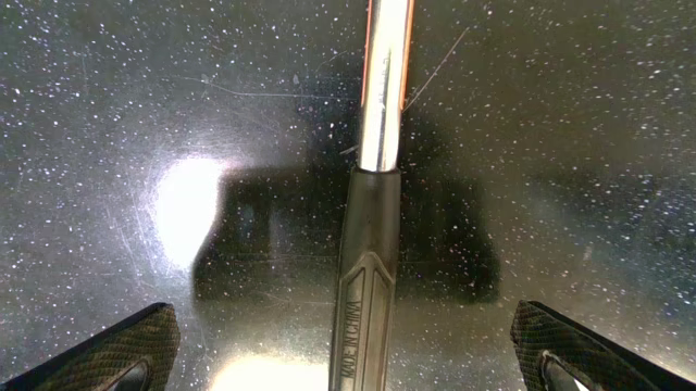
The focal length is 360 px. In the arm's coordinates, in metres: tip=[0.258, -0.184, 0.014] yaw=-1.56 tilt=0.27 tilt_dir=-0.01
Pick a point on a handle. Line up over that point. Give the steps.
Handle: at (371, 224)
Going straight down, the gripper lands at: (346, 308)
Gap right in the picture ≈ 0.005 m
Gap up in the picture ≈ 0.026 m
Picture right, in the arm's axes = (cos(yaw), sin(yaw)) = (cos(-1.56), sin(-1.56)) = (0.011, -1.000)
Picture up, in the arm's axes = (-sin(yaw), cos(yaw)) = (1.000, 0.011)
Move = gap right · picture right + gap up · picture up = 0.005 · (0.011, -1.000) + 0.026 · (1.000, 0.011) = (0.026, -0.005) m
Goal = tip + move = (0.258, -0.184) + (0.026, -0.005) = (0.284, -0.189) m
Distance to move = √(0.026² + (-0.005)²) = 0.026 m
Lined up before moving (within 0.02 m)? 0.026 ≥ 0.02, so no
